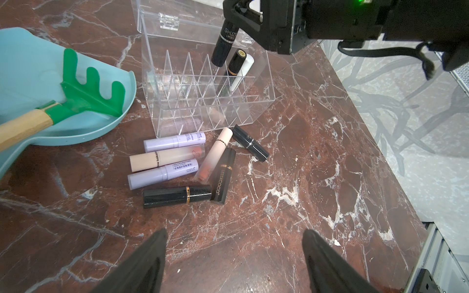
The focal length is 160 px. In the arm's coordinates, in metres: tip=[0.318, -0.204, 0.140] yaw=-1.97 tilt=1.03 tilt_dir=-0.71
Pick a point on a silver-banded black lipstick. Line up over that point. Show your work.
Silver-banded black lipstick: at (228, 33)
Spot straight below the gripper: (184, 239)
Gap right in the image: about 0.002 m
Gap up in the image: about 0.217 m
Image right, in the arm's axes = (cos(yaw), sin(yaw)) = (cos(-1.97), sin(-1.97)) = (-0.389, -0.921)
Image up, in the arm's axes = (-sin(yaw), cos(yaw)) = (0.921, -0.389)
Move = gap right * image right + gap up * image up = 0.002 * (-0.389, -0.921) + 0.217 * (0.921, -0.389) = (0.199, -0.086) m
Target = tip + move = (0.318, -0.204) + (0.199, -0.086) = (0.517, -0.290) m
Distance to move = sqrt(0.199^2 + (-0.086)^2) = 0.217 m
Already lined up (within 0.02 m)? 0.217 >= 0.02, so no
